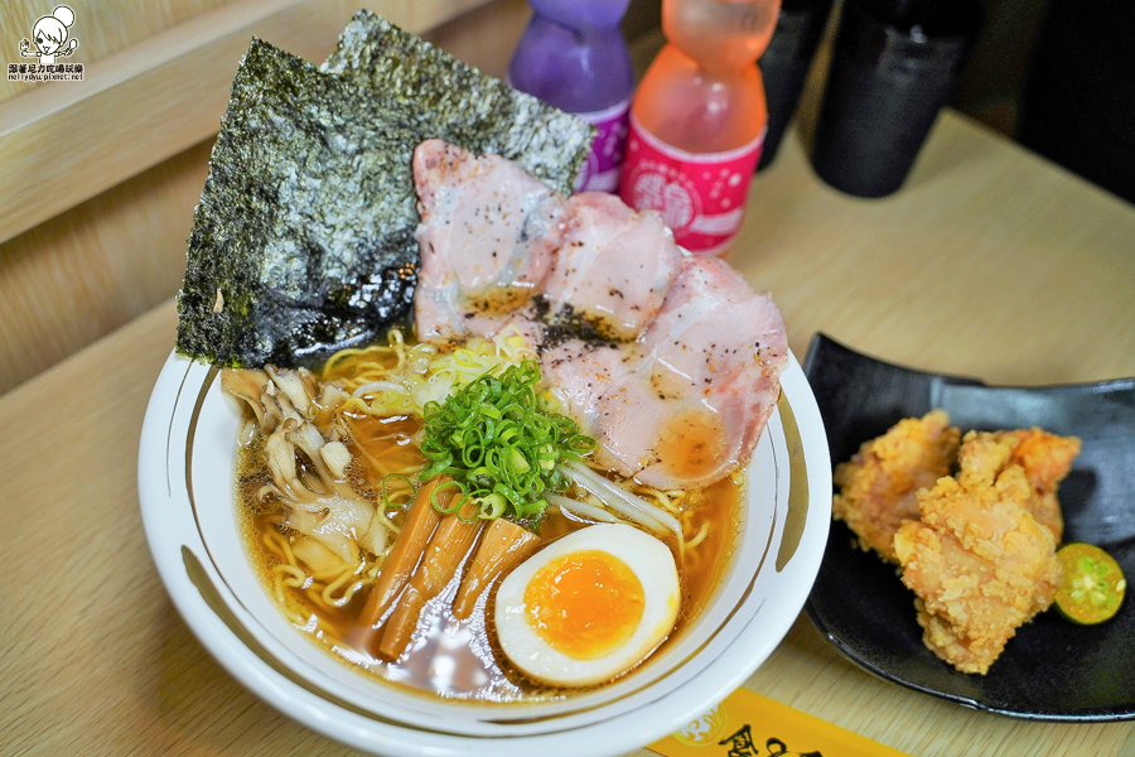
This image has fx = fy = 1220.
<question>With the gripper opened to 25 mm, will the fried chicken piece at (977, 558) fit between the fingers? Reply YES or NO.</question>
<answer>NO</answer>
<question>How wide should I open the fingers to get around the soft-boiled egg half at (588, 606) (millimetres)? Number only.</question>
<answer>39</answer>
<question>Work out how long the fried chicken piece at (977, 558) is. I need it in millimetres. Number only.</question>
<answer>70</answer>
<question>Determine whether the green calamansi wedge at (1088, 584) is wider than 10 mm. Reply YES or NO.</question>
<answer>YES</answer>
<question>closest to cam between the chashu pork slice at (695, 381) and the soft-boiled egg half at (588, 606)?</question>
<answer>soft-boiled egg half</answer>
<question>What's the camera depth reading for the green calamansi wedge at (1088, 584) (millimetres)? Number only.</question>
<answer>376</answer>
